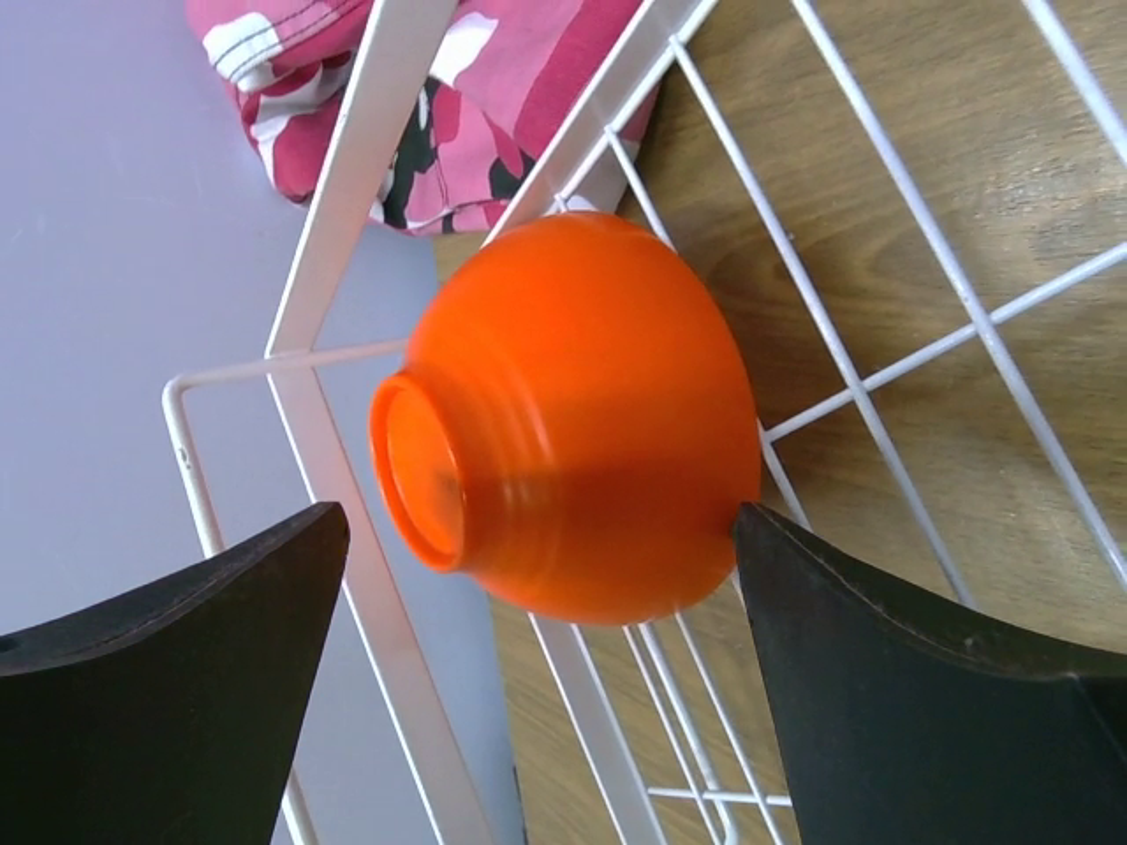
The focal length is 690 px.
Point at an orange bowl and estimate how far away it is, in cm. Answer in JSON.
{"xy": [566, 435], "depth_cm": 13.5}
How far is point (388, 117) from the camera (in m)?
0.14
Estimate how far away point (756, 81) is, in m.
0.18
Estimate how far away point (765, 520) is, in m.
0.13
